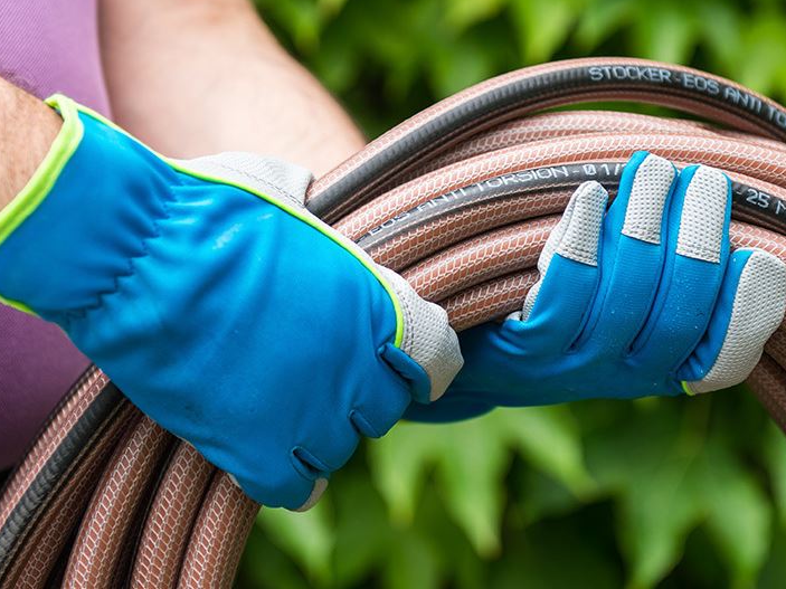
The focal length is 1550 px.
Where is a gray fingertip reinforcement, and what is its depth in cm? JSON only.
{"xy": [748, 322], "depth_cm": 71.7}
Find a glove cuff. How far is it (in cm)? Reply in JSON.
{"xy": [70, 220], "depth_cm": 62.4}
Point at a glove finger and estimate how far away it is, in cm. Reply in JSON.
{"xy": [687, 269], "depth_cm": 71.0}
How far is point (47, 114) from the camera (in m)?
0.65
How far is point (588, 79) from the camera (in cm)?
76.9
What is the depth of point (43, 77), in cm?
76.3
